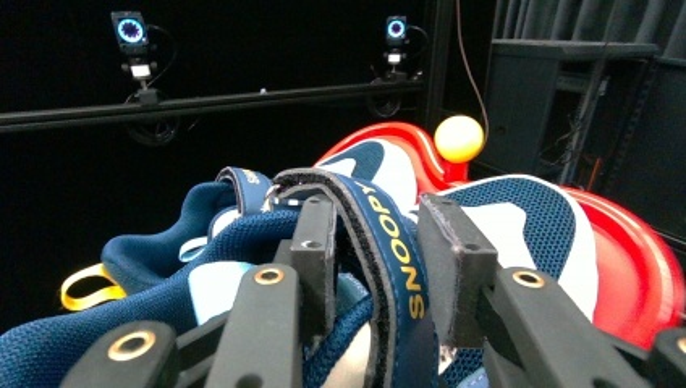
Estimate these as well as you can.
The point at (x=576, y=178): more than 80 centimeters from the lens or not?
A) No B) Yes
B
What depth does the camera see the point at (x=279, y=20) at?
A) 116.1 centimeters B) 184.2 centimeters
A
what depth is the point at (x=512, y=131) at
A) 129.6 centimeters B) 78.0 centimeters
A
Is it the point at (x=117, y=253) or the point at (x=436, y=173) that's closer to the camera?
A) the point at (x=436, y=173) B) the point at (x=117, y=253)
B
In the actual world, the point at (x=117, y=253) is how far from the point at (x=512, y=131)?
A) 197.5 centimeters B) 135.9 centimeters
B
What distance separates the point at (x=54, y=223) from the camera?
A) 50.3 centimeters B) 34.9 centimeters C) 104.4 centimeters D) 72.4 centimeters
C
